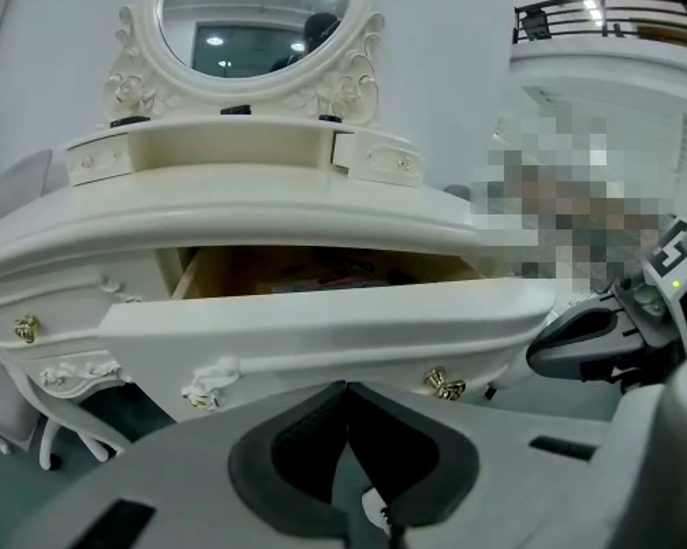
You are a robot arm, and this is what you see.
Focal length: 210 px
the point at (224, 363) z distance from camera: 10.1 cm
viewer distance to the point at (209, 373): 10.0 cm
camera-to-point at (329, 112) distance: 41.0 cm
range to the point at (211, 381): 10.0 cm
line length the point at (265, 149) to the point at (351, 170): 21.0 cm
